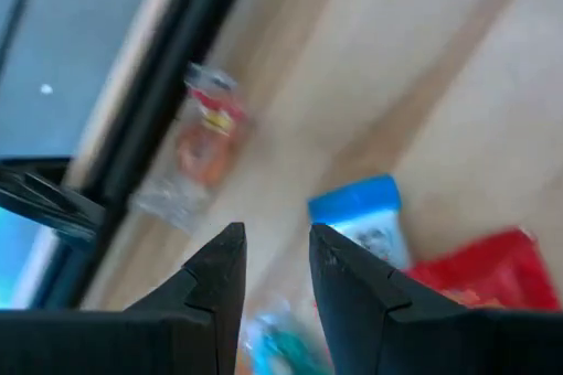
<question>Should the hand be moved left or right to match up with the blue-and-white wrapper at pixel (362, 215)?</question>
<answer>Right.</answer>
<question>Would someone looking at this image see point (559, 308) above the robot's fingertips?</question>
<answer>No.</answer>
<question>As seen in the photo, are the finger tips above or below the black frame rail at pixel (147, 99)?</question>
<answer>Below.</answer>
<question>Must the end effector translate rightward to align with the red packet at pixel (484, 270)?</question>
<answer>Yes.</answer>
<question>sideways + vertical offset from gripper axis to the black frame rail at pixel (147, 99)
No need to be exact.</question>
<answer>Left: 0.06 m, up: 0.03 m.</answer>
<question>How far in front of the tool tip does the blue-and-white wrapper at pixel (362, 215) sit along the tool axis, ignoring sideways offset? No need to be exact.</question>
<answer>Roughly 0.03 m.</answer>
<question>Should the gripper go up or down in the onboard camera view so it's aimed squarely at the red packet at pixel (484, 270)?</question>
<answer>Down.</answer>
